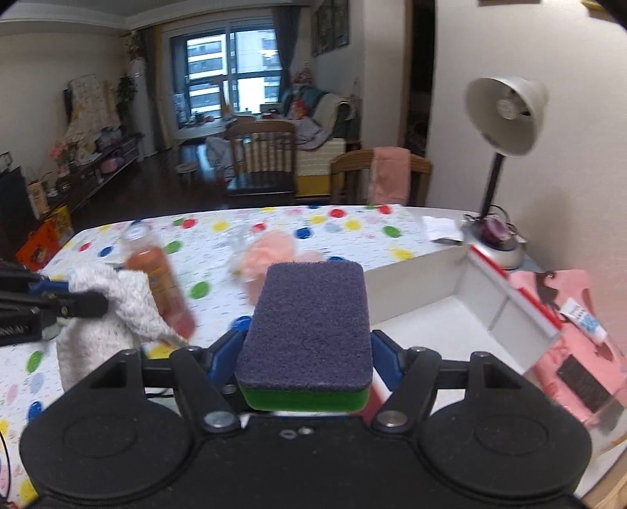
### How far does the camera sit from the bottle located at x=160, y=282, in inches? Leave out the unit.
12.9

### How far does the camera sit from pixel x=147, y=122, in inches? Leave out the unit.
145.2

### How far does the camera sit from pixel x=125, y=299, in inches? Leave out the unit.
6.3

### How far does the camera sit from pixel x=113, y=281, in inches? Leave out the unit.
6.4

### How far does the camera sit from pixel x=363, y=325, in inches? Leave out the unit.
5.4

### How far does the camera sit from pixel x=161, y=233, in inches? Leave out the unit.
25.6

